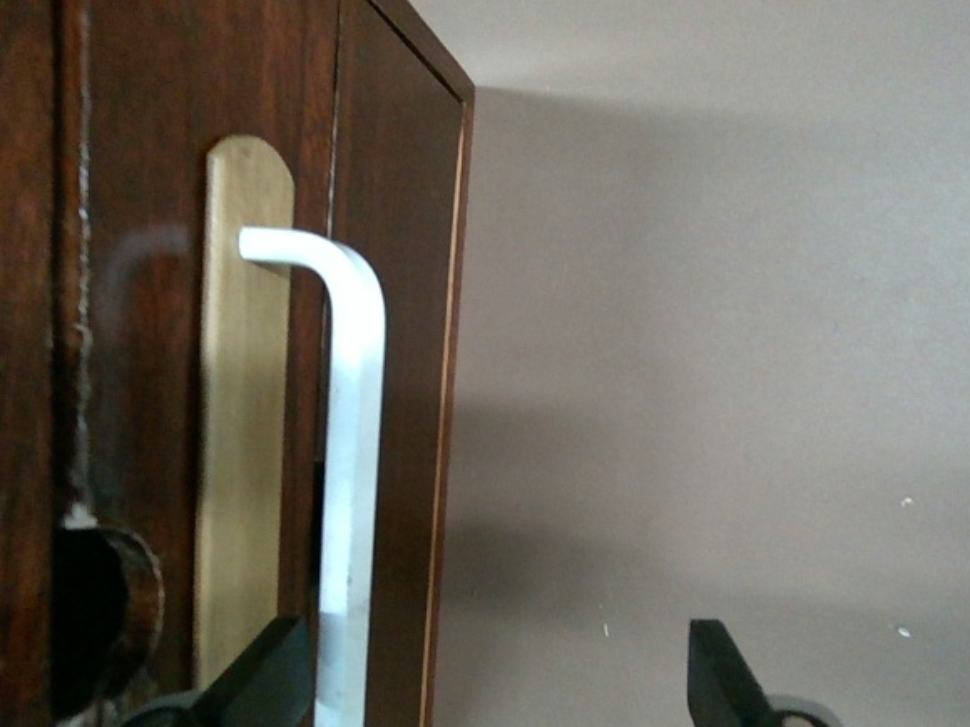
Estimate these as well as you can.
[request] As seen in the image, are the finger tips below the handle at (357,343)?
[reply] Yes.
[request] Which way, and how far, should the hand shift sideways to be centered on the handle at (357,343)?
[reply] Just about 2.9 cm to the left.
